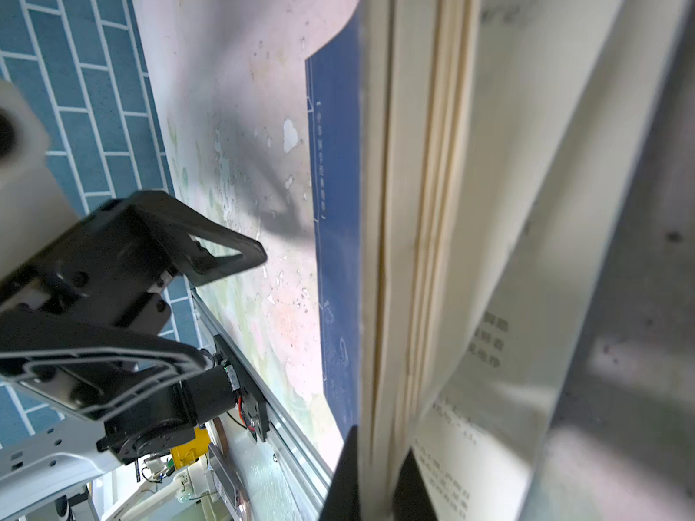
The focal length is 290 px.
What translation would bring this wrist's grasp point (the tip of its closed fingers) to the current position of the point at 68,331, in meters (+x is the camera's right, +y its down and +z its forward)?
(-0.113, -0.029, 0.029)

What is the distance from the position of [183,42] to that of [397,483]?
41.5cm

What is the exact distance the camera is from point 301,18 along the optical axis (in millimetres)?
155

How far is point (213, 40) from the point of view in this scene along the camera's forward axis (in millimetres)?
259

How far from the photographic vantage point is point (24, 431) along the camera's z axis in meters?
0.57

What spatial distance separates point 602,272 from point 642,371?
25 mm

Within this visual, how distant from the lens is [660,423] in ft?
0.21

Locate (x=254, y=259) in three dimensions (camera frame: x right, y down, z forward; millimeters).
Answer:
(-54, 0, 182)

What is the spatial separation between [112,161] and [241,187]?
445 mm

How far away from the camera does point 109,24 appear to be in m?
0.54

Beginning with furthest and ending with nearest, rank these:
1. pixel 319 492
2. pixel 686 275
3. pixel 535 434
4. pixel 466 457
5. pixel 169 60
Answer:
pixel 169 60 > pixel 319 492 > pixel 466 457 > pixel 535 434 > pixel 686 275

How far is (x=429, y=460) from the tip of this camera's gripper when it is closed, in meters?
0.07

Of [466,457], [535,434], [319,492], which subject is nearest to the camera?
[535,434]

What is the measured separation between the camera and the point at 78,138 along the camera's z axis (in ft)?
1.78

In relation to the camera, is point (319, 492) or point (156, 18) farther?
point (156, 18)

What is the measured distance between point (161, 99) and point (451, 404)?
575 millimetres

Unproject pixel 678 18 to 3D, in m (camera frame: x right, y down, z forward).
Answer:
(0.064, -0.044, 0.053)

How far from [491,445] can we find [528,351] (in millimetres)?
44

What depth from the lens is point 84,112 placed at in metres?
0.54

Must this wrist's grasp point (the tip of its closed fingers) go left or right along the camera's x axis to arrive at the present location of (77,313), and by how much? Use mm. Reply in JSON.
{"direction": "left", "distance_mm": 132}

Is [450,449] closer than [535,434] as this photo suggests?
No

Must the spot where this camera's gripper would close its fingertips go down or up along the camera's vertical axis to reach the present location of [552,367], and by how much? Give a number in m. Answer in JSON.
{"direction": "up", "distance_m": 0.024}

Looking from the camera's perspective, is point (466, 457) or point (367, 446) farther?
point (466, 457)

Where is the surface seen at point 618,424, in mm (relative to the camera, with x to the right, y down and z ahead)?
(75, 42, 73)

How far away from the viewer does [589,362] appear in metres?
0.08

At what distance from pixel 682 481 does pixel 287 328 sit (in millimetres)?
237

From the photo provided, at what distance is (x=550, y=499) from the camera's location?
0.303ft
